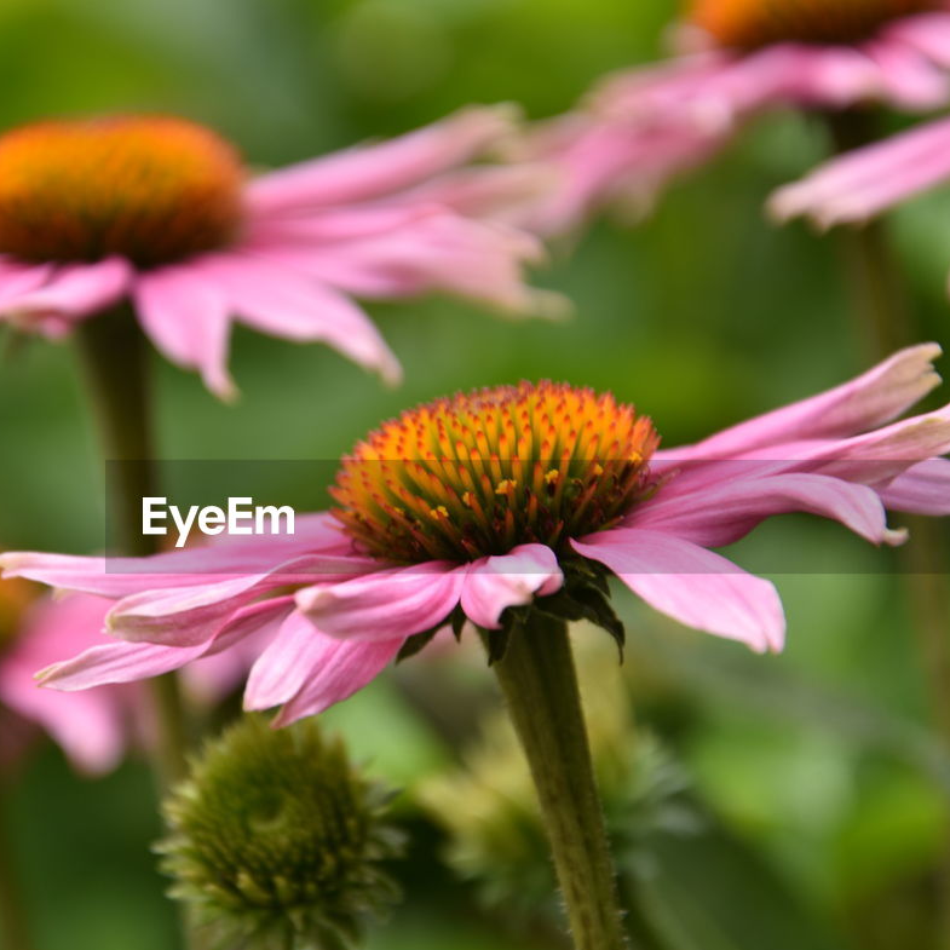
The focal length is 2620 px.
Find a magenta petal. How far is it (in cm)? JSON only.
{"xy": [761, 502], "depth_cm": 22.3}
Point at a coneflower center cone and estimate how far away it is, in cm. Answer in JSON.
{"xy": [493, 473], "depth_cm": 23.7}
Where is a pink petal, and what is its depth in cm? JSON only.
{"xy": [829, 409], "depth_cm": 23.7}
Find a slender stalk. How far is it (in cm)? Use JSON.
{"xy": [933, 633], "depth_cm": 31.7}
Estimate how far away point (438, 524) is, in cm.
23.6
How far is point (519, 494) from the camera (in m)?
0.236
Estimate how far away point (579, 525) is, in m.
0.235
